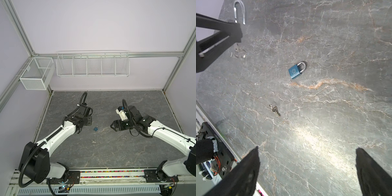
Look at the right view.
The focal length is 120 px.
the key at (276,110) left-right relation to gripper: left
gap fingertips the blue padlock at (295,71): 19.7 centimeters
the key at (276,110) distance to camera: 29.8 centimeters
